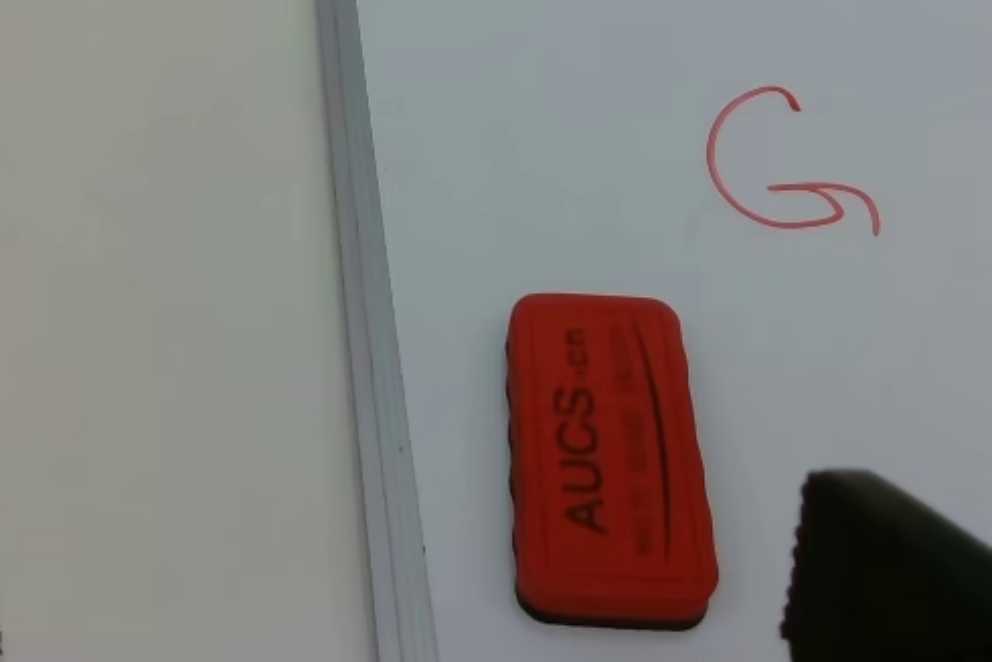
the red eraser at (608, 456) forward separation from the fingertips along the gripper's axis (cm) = 21
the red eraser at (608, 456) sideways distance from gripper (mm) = right by 75
